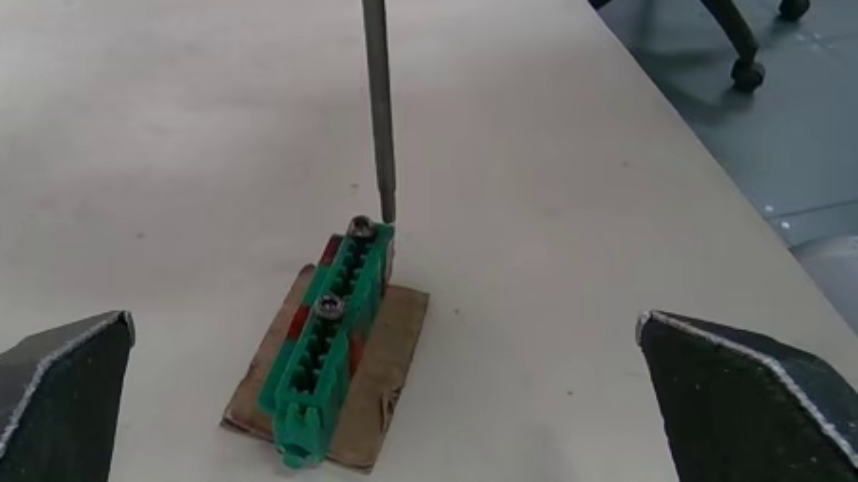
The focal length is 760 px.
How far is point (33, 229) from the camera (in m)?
0.17
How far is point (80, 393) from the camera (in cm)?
8.1
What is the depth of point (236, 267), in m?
0.16
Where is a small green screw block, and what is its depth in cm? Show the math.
Position in the image: (311, 376)
Edges: (288, 327), (361, 354)
Size in the image = √((361 − 288)² + (354 − 327)²) = 78 px
True size ≈ 1.4 cm
Distance from the camera = focal length × true size ÷ size in the image = 760 × 1.4 ÷ 78 = 13.6 cm
